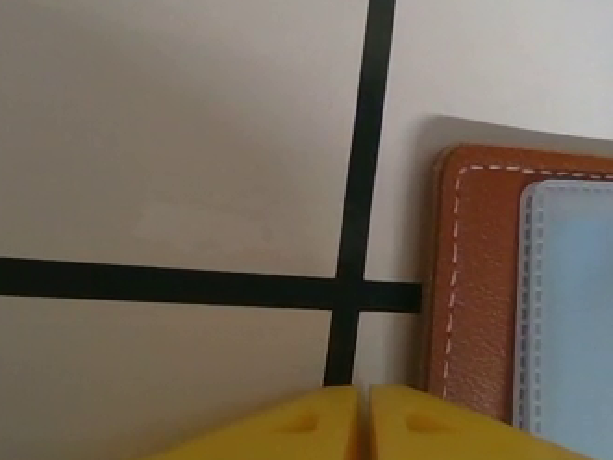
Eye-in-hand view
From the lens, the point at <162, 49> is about 82 millimetres away.
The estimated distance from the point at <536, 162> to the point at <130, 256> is 54 millimetres.
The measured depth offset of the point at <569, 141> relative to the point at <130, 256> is 21 millimetres.
